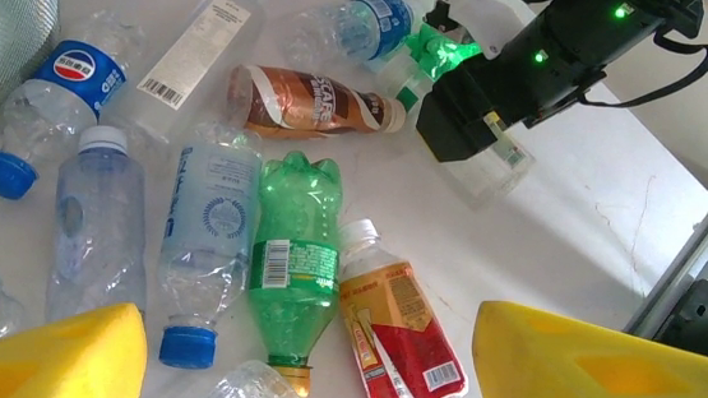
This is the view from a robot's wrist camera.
If the cap @ (188, 347) slid into the green bottle @ (295, 254), which way would the green bottle @ (295, 254) get knocked from the camera's view, left or right?
(A) left
(B) right

B

After turning the image a quarter turn counterclockwise, would the cap @ (188, 347) sit above or below the green bottle @ (295, 254)?
(A) above
(B) below

B

